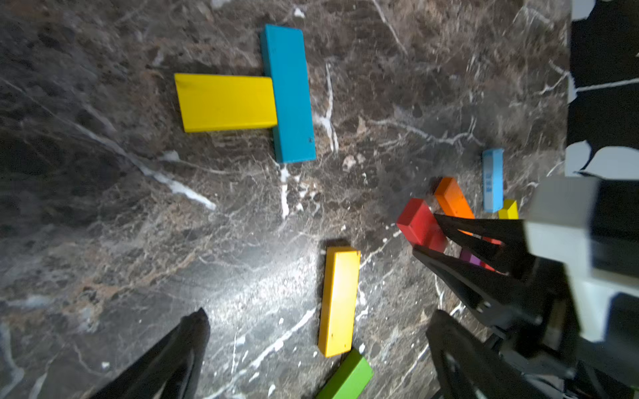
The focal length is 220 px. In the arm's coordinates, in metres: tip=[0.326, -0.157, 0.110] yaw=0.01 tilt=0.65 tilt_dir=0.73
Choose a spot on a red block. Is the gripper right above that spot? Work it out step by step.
Red block: pixel (420, 224)
Spot straight below the gripper: (255, 256)
Error right in the image: about 0.135 m
Error up in the image: about 0.019 m
Image right, in the arm's axes = (cos(yaw), sin(yaw)) = (cos(0.01), sin(0.01)) = (1.000, 0.010)
Image up, in the arm's axes = (-sin(yaw), cos(yaw)) = (-0.010, 1.000)
Move = error right * image right + error up * image up = 0.135 * (1.000, 0.010) + 0.019 * (-0.010, 1.000) = (0.135, 0.020) m
Target = tip + move = (0.326, -0.157) + (0.135, 0.020) = (0.461, -0.137) m
Length of the move = sqrt(0.135^2 + 0.020^2) = 0.136 m
Lined up (within 0.02 m)? 0.136 >= 0.02, so no
